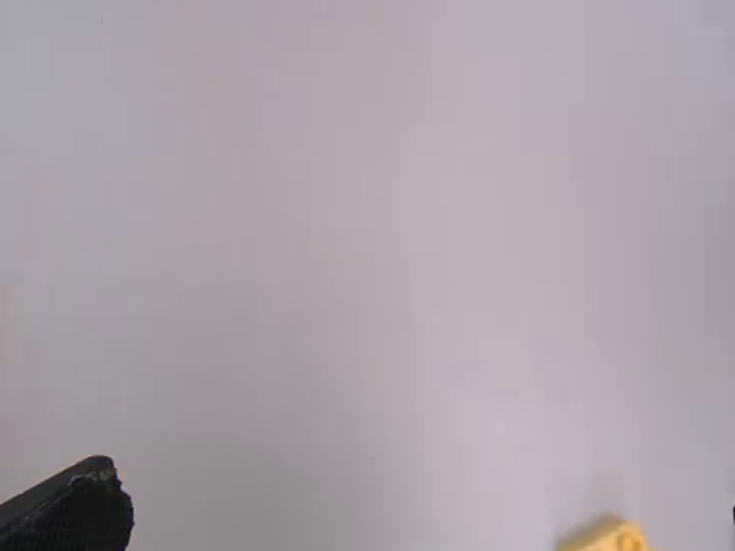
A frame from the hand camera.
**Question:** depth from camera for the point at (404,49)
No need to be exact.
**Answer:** 34 centimetres

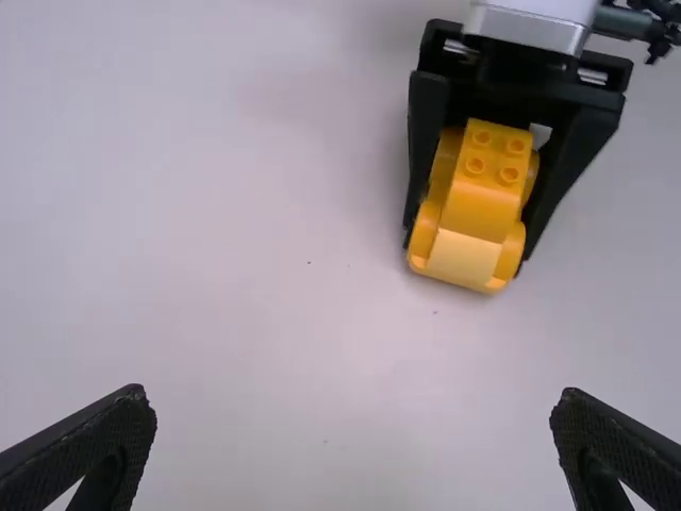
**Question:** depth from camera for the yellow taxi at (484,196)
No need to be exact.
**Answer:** 19 centimetres

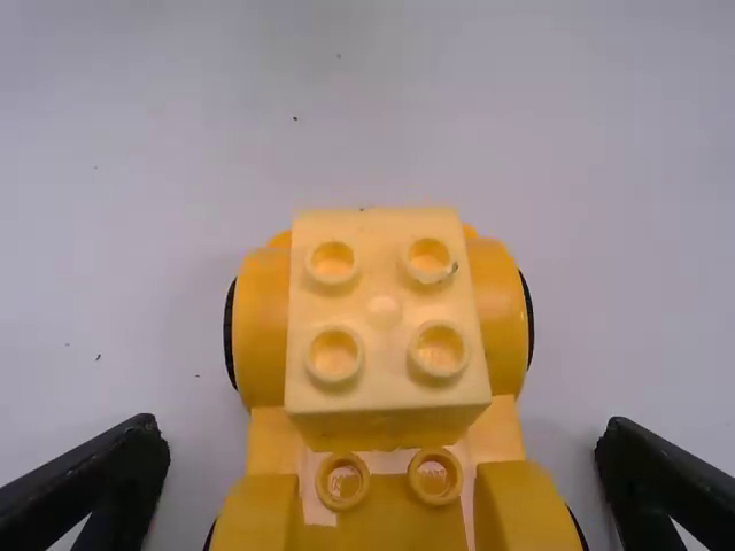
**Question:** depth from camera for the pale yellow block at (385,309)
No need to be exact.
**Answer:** 7 centimetres

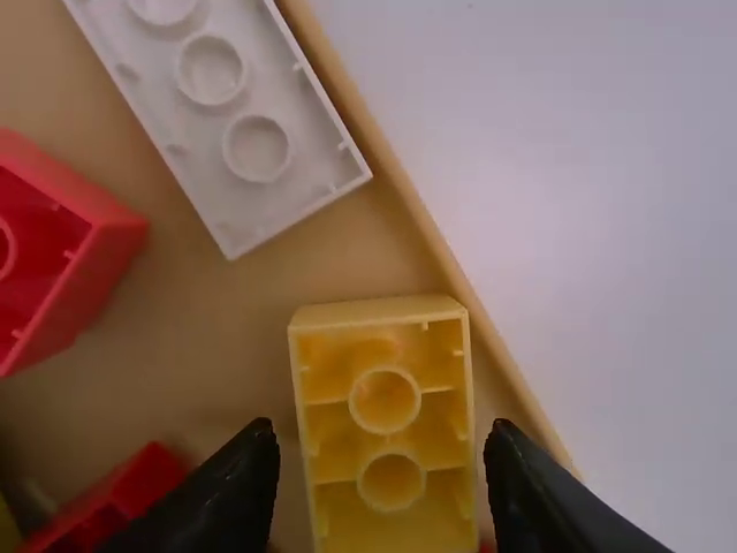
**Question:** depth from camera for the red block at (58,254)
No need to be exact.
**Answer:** 8 centimetres

